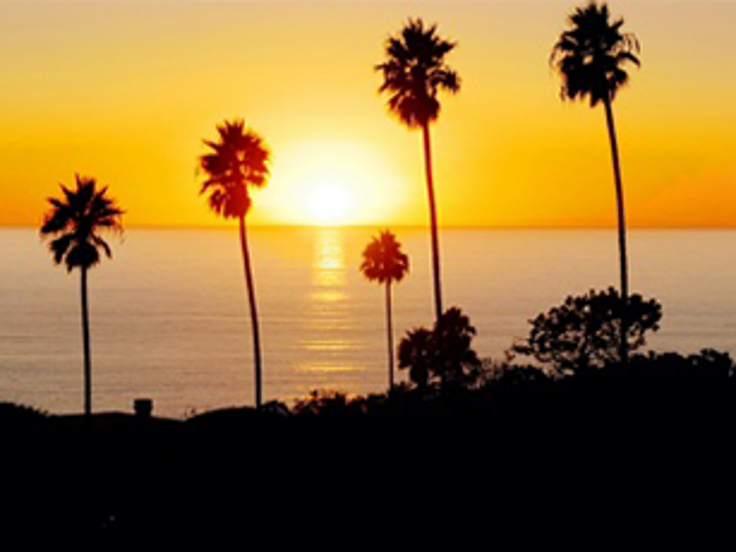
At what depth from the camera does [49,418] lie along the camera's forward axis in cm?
4657

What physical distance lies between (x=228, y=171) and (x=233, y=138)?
1754mm

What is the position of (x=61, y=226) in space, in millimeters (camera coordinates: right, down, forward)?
(-15402, -2466, 75301)

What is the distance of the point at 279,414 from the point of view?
171 ft

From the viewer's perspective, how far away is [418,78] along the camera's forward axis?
69.3m

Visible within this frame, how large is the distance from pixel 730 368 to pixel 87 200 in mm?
35835

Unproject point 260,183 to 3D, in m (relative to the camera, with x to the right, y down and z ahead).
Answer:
(-5.53, -4.73, 76.85)

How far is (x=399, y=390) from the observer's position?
68.2 metres

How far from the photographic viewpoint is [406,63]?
228ft

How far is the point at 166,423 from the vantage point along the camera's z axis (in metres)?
48.9

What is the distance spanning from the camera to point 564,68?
66.8 m

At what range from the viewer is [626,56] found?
66669 millimetres

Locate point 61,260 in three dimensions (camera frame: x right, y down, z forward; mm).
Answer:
(-15491, -786, 75739)

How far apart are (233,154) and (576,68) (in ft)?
62.6

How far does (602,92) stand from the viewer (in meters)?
66.7
